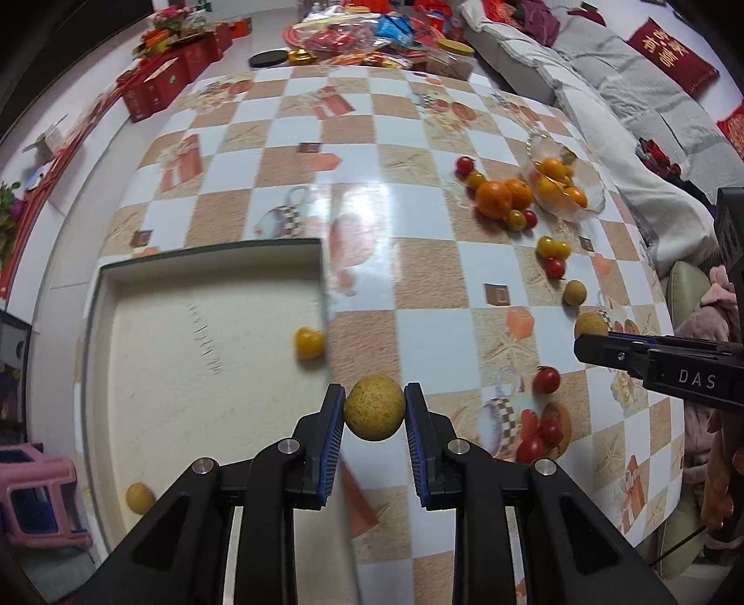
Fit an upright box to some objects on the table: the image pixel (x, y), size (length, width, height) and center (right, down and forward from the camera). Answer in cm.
- red cherry tomato: [550, 430]; [2.4, 1.8, 1.8]; [14.3, 10.5, 18.5] cm
- red cherry tomato: [547, 380]; [2.2, 1.9, 1.9]; [14.2, 6.3, 20.1] cm

